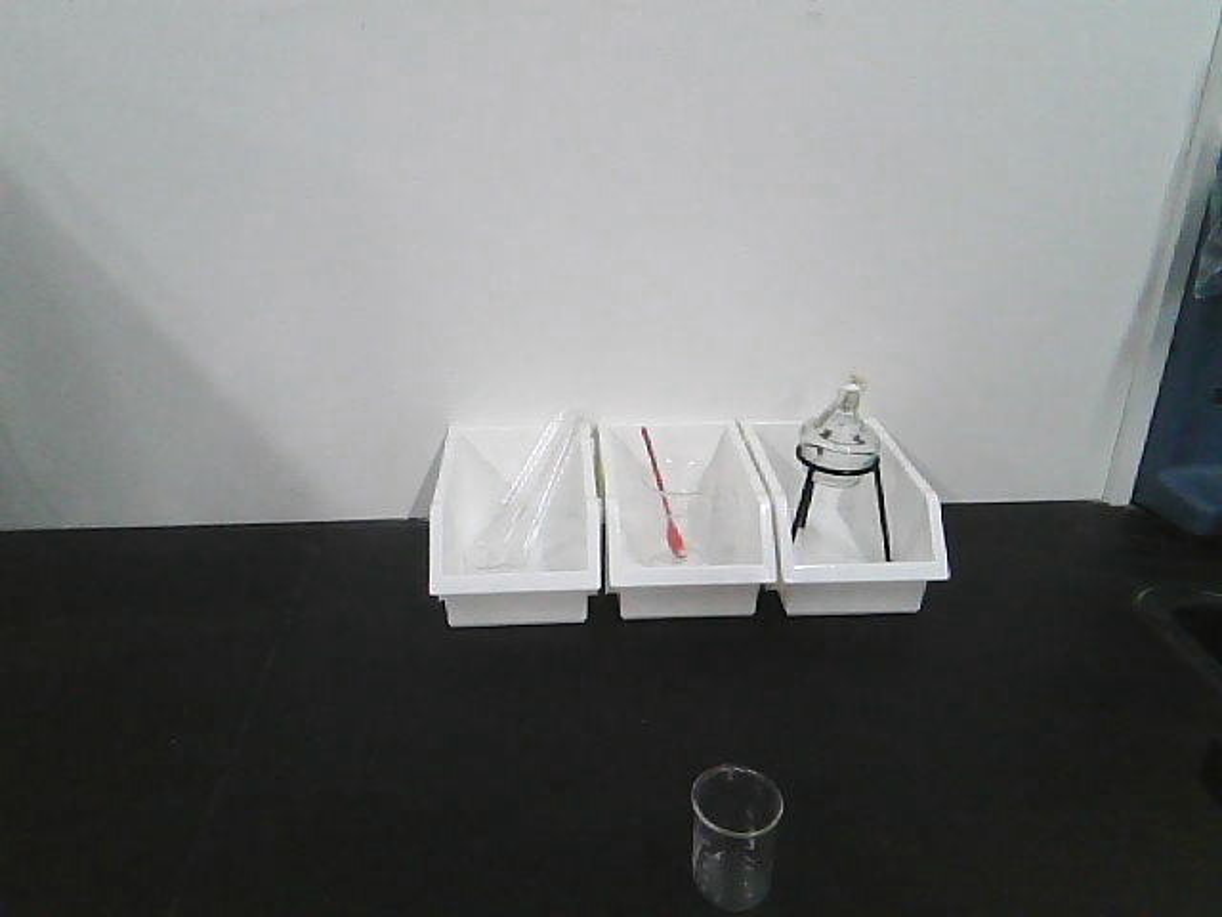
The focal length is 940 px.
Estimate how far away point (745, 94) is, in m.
0.906
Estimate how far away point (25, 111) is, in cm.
86.3
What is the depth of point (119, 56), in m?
0.859
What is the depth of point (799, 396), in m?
1.034
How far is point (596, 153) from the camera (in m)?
0.920
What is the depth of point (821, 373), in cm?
102.4
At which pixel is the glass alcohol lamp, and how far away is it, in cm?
(841, 434), 91.7 cm
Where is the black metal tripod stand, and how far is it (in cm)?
(802, 509), 105.1 cm
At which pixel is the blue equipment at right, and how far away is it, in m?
(1179, 488), 1.044 m
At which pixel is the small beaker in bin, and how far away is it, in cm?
(678, 514), 99.7 cm
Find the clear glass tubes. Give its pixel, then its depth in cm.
(524, 484), 103.4 cm
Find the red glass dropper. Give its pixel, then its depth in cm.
(674, 533), 98.4 cm
